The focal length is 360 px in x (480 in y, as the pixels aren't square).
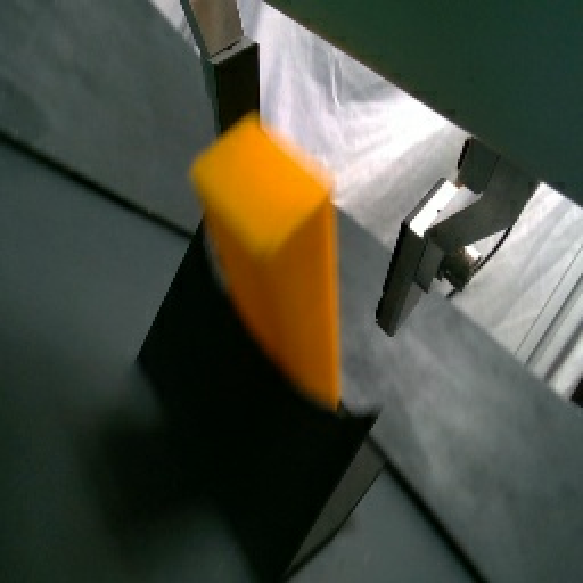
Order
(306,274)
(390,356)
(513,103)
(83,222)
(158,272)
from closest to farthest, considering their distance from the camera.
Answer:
(513,103) < (306,274) < (83,222) < (158,272) < (390,356)

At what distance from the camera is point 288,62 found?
80.6 centimetres

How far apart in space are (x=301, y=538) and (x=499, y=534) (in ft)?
0.865

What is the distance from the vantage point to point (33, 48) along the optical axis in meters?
0.313

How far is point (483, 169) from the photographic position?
3.55 inches

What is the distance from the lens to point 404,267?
11.6 cm

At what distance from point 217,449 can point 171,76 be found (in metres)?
0.403

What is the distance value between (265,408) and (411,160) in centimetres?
54.1

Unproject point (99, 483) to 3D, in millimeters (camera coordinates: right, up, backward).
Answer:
(-69, -53, -132)

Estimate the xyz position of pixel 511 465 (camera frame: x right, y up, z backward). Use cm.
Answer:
(22.2, -12.6, -34.6)

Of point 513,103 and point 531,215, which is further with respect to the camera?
point 531,215

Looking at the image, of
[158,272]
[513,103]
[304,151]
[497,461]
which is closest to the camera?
[513,103]

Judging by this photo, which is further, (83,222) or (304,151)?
(304,151)

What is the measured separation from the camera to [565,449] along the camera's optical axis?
35.8 cm

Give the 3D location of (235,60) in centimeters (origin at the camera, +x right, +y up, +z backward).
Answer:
(-1.9, 6.8, -13.7)

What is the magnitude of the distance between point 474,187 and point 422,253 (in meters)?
0.021

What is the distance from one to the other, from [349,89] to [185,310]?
2.139ft

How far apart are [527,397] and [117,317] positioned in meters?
0.414

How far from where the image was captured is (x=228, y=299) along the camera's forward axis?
0.580 ft

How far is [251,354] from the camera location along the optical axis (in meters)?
0.166

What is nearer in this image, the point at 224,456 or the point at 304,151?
the point at 224,456

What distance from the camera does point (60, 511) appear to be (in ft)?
0.380

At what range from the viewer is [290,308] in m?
0.136
